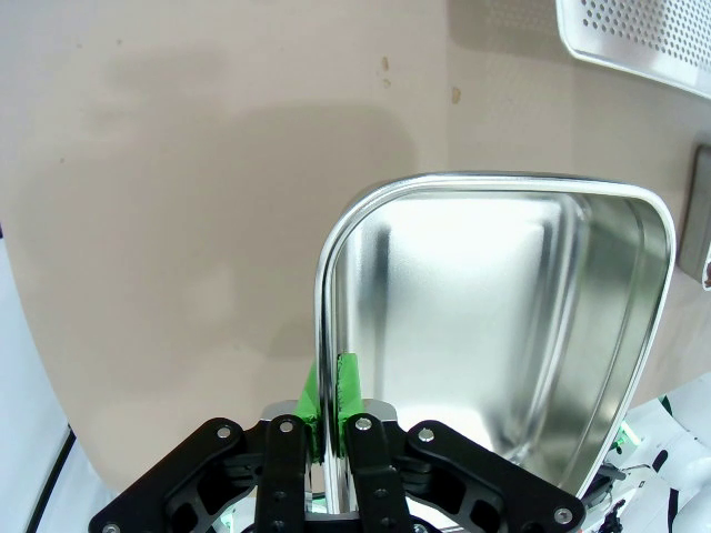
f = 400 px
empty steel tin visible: Yes.
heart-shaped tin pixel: Heart-shaped tin not visible.
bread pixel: No bread visible.
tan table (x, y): (168, 222)
